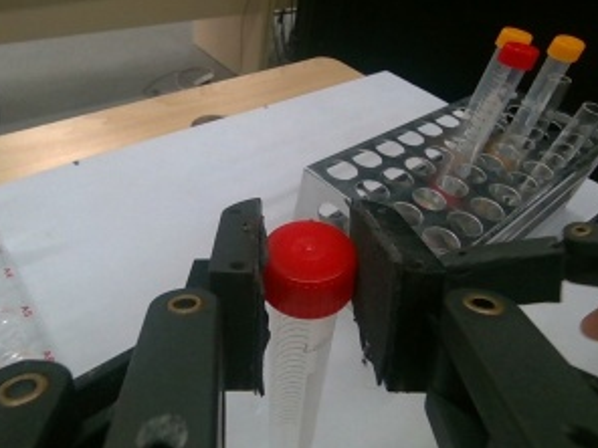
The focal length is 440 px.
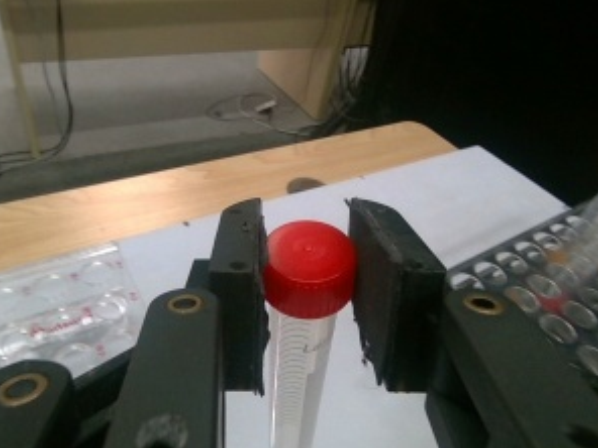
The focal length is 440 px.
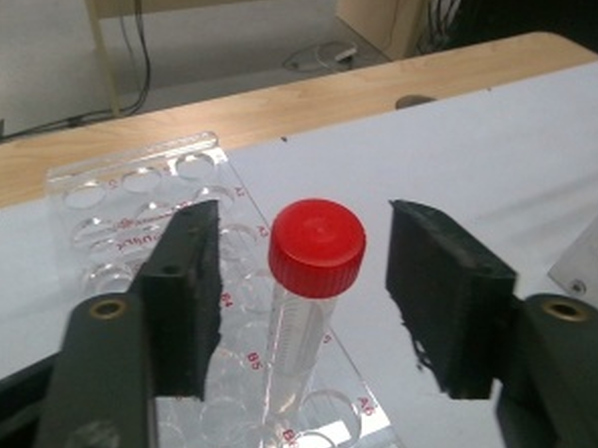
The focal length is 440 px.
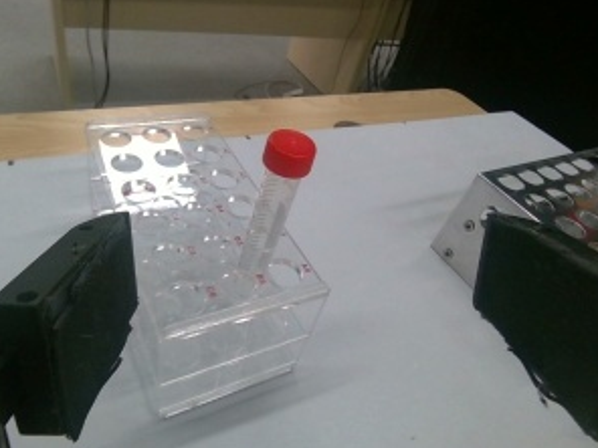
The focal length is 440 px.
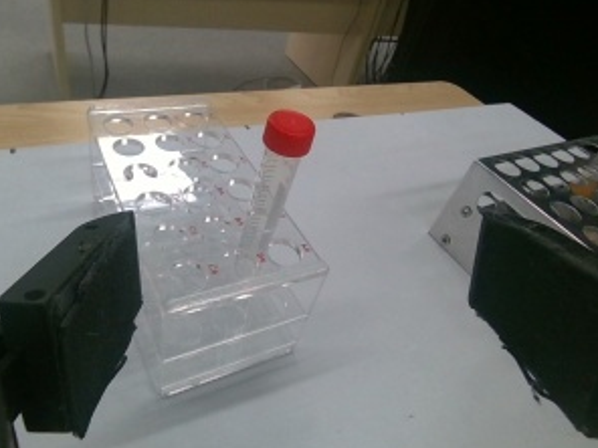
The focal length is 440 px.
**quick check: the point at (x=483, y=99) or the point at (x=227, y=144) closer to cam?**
point at (x=227, y=144)

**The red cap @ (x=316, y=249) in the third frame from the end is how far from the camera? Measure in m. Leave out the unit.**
0.092

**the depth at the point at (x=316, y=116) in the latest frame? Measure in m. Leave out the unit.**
0.508

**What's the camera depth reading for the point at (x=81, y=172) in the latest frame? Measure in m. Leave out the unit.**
0.313

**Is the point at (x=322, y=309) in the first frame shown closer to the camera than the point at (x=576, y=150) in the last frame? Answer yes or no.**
Yes.

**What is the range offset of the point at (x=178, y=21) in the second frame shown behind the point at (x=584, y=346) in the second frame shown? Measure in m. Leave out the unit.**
1.097

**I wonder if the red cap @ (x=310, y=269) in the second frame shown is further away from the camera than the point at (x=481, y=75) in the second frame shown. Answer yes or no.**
No.

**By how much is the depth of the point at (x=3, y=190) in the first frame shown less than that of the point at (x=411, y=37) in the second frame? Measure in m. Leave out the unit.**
1.063

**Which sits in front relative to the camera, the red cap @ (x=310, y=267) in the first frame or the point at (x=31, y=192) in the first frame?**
red cap @ (x=310, y=267) in the first frame

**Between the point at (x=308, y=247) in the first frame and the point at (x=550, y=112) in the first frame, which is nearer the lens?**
point at (x=308, y=247) in the first frame

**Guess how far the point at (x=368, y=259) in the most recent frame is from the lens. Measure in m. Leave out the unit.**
0.323

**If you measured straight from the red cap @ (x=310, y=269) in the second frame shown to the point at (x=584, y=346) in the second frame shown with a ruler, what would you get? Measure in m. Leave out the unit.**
0.240

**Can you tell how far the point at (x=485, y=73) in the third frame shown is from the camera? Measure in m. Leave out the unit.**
0.461

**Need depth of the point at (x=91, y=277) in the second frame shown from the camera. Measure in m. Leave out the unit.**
0.224

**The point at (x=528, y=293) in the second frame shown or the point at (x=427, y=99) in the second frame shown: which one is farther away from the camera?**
point at (x=427, y=99) in the second frame shown

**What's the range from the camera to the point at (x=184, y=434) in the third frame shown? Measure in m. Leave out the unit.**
0.117

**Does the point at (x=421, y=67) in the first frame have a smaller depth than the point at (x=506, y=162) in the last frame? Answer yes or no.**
No.

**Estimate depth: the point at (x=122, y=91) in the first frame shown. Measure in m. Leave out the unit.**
1.754

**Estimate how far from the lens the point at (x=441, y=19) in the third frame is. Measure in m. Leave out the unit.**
1.699

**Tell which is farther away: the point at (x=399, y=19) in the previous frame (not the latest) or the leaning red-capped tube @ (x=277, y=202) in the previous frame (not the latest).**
point at (x=399, y=19) in the previous frame (not the latest)

